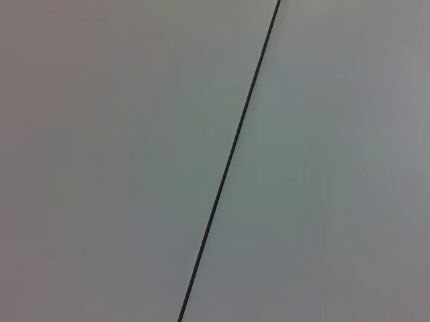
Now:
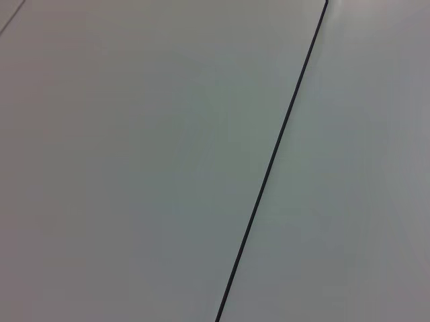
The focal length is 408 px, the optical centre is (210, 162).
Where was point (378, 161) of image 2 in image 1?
[339, 120]
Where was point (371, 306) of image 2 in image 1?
[334, 253]
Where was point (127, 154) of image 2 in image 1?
[100, 123]
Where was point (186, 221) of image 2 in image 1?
[161, 184]
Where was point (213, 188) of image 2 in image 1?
[186, 153]
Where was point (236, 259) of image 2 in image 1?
[210, 217]
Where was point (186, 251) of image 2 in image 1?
[162, 213]
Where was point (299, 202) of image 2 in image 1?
[267, 162]
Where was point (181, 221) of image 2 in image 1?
[156, 184]
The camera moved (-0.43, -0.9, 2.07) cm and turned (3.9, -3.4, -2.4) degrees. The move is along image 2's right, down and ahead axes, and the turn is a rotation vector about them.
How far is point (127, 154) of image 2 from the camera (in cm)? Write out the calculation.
Match in image 1: (100, 123)
Lens distortion: small
Without the rotation = (100, 123) rotated by (-3.9, 3.4, 2.4) degrees = (127, 147)
Parallax in y = 147 − 154 = -7 px, too small to triangulate
Depth by eye ≈ 46.3 cm
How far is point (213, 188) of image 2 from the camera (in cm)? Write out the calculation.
Match in image 1: (186, 153)
Lens distortion: small
Without the rotation = (186, 153) rotated by (-3.9, 3.4, 2.4) degrees = (210, 180)
Parallax in y = 180 − 188 = -8 px, too small to triangulate
Depth by eye ≈ 45.8 cm
